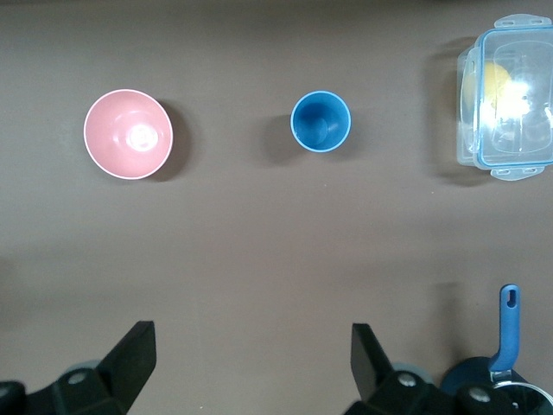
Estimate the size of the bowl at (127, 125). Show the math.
Physical size ≈ 13.8 cm
Edges: (128, 89), (128, 179)
Apparent size = 179 − 89 = 90 px
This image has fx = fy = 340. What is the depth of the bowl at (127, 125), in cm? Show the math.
Depth = focal length × physical size ÷ apparent size = 340 × 13.8 ÷ 90 = 52.1 cm
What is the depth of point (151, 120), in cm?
54.5
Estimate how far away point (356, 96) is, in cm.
56.2
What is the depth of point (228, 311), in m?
0.61
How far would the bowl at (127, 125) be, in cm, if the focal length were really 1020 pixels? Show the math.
Depth = focal length × physical size ÷ apparent size = 1020 × 13.8 ÷ 90 = 156.4 cm
